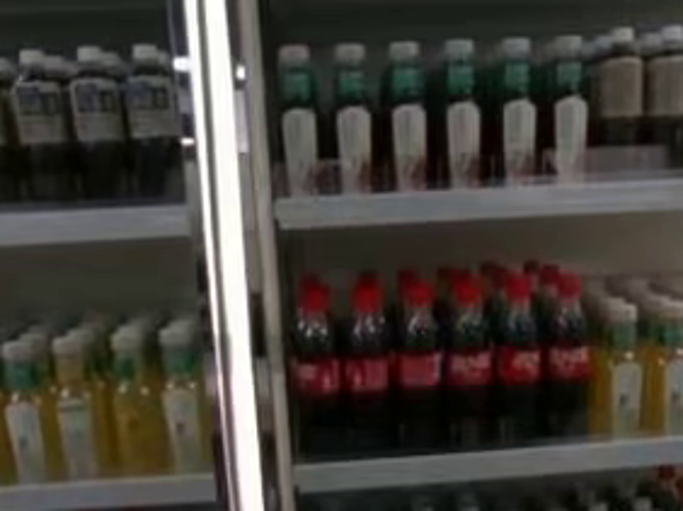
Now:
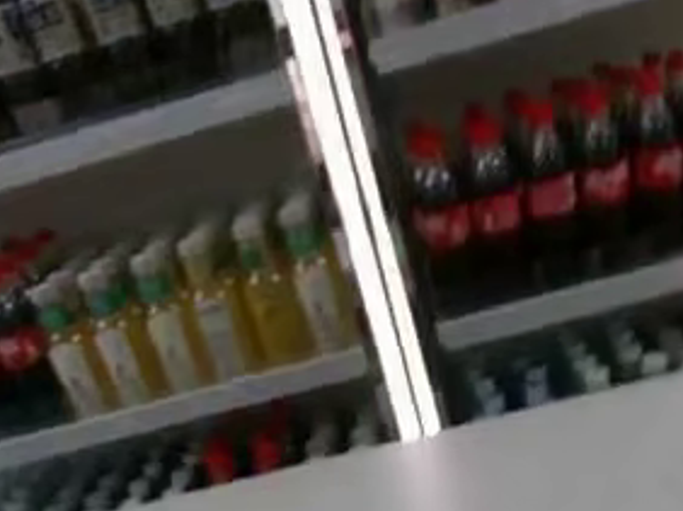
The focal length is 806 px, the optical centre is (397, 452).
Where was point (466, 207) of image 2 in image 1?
[338, 362]
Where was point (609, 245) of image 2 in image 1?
[466, 423]
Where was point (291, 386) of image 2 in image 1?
[138, 497]
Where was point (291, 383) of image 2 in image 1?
[139, 495]
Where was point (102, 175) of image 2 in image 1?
[2, 258]
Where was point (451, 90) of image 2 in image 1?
[353, 255]
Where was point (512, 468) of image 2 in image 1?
out of view
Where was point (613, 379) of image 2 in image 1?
out of view
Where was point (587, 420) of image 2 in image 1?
out of view
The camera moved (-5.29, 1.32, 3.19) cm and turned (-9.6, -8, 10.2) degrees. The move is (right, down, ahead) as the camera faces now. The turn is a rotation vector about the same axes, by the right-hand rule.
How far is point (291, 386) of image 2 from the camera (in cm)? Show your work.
In image 1: (138, 497)
Lens distortion: small
Corrected for the turn = (138, 497) rotated by (9.6, 8, -10.2) degrees = (257, 397)
Parallax in x = 257 - 291 = -34 px
Pixels from centre = 257 - 397 = -140 px
Depth = (focal length * move right - pixels from centre * move ahead) / parallax = (806 * (-5.29) - (-140) * 3.19) / (-34) = (-4263.74 - (-446.6)) / (-34) = -3817.14 / (-34) = 112.3 cm
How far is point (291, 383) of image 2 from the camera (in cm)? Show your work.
In image 1: (139, 495)
Lens distortion: small
Corrected for the turn = (139, 495) rotated by (9.6, 8, -10.2) degrees = (257, 395)
Parallax in x = 257 - 291 = -34 px
Pixels from centre = 257 - 397 = -140 px
Depth = (focal length * move right - pixels from centre * move ahead) / parallax = (806 * (-5.29) - (-140) * 3.19) / (-34) = (-4263.74 - (-446.6)) / (-34) = -3817.14 / (-34) = 112.3 cm
